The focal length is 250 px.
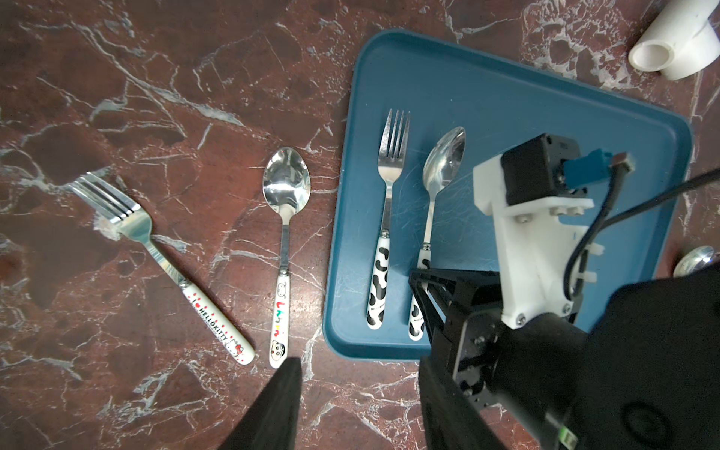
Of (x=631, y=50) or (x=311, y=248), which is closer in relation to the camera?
(x=311, y=248)

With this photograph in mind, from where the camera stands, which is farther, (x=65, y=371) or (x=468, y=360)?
(x=65, y=371)

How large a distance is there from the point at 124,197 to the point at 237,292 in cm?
10.7

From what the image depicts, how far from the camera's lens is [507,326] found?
0.137 metres

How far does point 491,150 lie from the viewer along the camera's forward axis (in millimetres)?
237

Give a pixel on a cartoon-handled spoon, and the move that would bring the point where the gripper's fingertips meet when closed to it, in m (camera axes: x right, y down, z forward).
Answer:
(285, 218), offset (-0.062, -0.054, 0.119)

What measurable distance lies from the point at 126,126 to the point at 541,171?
272 millimetres

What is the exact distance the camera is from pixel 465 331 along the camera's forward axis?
12.9 centimetres

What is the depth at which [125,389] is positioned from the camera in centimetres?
21.5

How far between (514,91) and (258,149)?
0.234 metres

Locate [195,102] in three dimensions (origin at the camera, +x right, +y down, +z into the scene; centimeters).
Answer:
(-12.4, -8.6, 19.1)

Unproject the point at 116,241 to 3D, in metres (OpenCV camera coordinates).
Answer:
(-0.189, 0.013, 0.196)

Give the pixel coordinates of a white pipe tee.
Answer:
[677,42]

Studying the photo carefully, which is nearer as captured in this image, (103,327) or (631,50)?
(103,327)

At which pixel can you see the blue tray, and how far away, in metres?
(545, 117), 0.244 metres

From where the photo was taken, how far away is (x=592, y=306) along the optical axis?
11.63 inches

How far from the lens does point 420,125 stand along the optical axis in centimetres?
22.1

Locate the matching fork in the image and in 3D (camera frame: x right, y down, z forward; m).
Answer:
(389, 179), at (0.027, -0.036, 0.221)

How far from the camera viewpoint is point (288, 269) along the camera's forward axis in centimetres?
22.1

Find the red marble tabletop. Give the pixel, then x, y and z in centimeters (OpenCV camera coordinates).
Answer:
[117, 117], at (-17.6, -7.2, 18.3)

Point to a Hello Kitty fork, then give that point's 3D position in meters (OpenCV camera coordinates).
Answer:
[156,249], at (-0.158, 0.019, 0.196)

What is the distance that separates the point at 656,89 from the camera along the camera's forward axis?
27.0 cm

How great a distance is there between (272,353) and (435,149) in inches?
8.46
